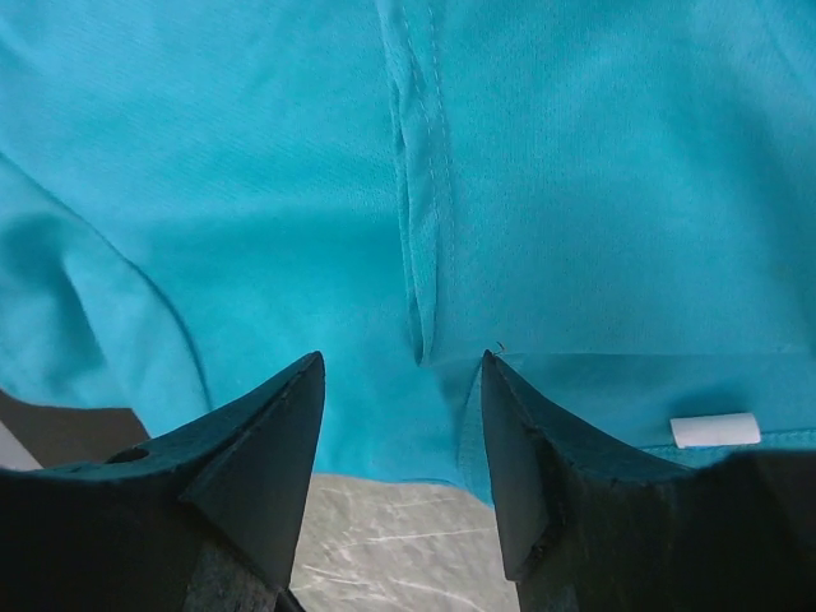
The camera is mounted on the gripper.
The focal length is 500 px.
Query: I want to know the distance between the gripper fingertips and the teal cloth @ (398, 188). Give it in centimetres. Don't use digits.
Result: Six centimetres
